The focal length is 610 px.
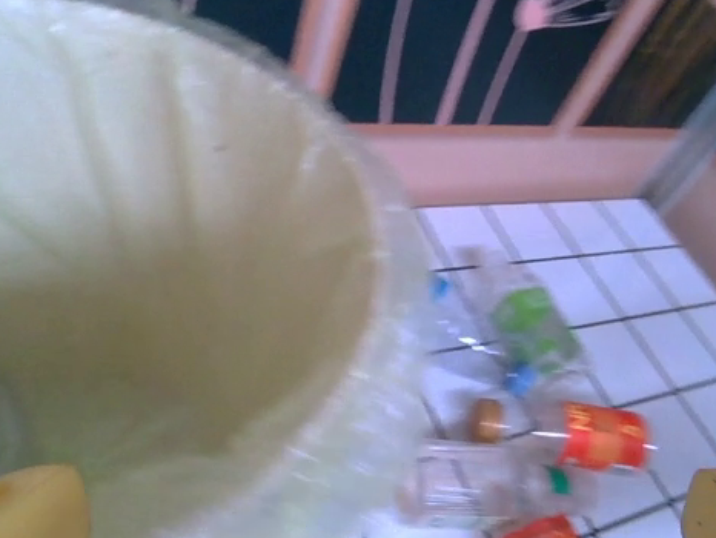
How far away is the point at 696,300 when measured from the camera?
0.775 metres

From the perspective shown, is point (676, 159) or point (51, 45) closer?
point (51, 45)

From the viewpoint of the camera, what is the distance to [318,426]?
0.178 m

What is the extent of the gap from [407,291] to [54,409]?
32.6 centimetres

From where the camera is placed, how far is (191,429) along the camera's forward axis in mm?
431

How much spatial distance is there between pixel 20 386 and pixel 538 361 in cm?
43.0

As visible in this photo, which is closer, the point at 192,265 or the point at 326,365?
the point at 326,365

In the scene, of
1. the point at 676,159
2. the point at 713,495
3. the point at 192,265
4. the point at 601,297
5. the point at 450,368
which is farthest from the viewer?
the point at 676,159

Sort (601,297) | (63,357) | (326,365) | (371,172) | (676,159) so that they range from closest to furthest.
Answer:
1. (326,365)
2. (371,172)
3. (63,357)
4. (601,297)
5. (676,159)

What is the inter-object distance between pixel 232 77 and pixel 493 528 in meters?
0.385

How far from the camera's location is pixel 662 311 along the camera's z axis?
741mm

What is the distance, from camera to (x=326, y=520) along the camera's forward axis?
0.176m

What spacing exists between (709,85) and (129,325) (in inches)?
30.52

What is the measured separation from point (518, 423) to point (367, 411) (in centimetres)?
38.1

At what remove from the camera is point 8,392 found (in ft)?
1.363

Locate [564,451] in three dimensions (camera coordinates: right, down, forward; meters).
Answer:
(0.176, 0.155, 0.508)

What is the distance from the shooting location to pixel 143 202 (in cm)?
36.4

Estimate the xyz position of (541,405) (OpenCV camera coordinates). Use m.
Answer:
(0.167, 0.123, 0.544)

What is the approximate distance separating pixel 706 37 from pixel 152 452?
0.748m

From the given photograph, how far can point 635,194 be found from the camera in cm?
92.6

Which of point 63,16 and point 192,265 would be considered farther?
point 192,265

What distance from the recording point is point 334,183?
0.902 feet

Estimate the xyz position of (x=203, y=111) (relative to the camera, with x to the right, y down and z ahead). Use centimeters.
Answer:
(-8.0, -8.2, 31.8)
